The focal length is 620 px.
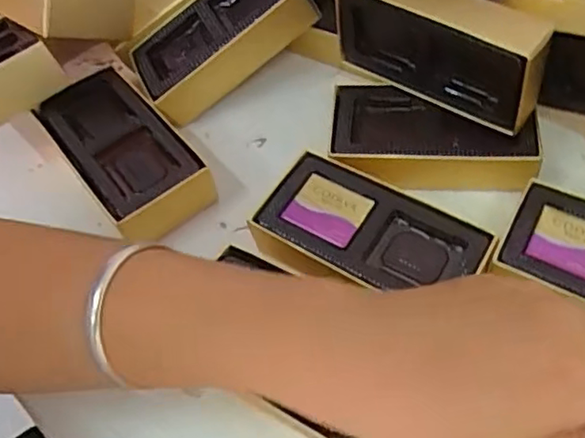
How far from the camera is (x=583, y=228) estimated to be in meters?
0.29

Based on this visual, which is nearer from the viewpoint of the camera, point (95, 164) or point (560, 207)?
point (560, 207)

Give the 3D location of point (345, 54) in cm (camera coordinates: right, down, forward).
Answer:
(3.2, -9.8, 36.2)

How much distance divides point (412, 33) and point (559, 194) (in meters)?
0.11

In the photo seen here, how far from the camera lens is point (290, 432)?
0.29 m

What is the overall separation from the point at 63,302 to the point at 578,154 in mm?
279

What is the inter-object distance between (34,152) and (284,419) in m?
0.24

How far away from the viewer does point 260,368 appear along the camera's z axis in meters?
0.22

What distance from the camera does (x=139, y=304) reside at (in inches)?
9.54

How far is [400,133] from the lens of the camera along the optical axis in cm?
36.1

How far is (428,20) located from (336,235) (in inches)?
4.73

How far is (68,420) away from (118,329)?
3.79 inches

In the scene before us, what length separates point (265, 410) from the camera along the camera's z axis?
297 mm

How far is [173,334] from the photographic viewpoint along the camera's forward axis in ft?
0.77

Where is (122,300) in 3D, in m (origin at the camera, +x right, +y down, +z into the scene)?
(-0.063, 0.030, 0.246)

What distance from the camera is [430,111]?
13.71 inches

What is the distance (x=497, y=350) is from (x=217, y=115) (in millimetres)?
263

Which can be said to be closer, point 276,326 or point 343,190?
point 276,326

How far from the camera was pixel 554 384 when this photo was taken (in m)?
0.19

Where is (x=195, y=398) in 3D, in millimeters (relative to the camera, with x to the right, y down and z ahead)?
(-44, 83, 306)

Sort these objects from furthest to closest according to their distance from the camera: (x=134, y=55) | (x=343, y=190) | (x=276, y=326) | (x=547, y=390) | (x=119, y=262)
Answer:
(x=134, y=55) → (x=343, y=190) → (x=119, y=262) → (x=276, y=326) → (x=547, y=390)

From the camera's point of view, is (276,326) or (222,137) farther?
(222,137)

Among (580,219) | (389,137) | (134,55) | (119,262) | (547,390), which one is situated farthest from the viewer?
(134,55)
